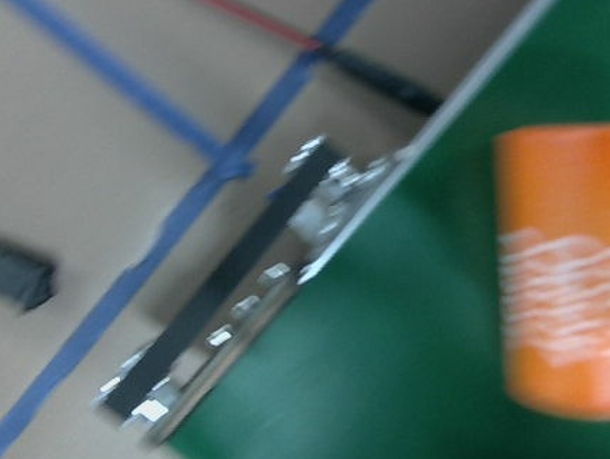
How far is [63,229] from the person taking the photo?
0.935 feet

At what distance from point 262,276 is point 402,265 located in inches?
1.97

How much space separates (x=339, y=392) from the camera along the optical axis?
0.712ft

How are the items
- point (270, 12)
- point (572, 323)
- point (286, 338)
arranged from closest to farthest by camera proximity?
point (572, 323), point (286, 338), point (270, 12)

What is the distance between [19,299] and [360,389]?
5.87 inches

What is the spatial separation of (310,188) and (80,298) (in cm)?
11.9

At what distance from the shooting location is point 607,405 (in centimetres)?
19.2

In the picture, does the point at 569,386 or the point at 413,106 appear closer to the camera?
the point at 569,386

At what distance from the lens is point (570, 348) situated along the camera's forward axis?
19.4 centimetres

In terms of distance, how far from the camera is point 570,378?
19.5cm

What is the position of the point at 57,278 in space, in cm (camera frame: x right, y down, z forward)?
(-10.5, 2.1, 28.7)

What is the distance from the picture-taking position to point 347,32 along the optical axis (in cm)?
27.4

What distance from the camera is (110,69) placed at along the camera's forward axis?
0.276m

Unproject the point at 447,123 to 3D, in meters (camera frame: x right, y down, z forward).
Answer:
(0.045, -0.033, 0.207)

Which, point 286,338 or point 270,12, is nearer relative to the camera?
point 286,338

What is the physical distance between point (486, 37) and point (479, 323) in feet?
0.414

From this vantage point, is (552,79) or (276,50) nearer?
(552,79)

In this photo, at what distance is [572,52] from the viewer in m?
0.204

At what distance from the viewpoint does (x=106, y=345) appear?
0.291 metres

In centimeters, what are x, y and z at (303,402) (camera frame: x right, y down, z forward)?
(0.0, 5.7, 21.8)

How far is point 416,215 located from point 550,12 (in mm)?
74

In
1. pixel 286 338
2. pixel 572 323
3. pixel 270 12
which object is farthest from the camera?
pixel 270 12

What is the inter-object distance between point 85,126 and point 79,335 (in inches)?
3.50
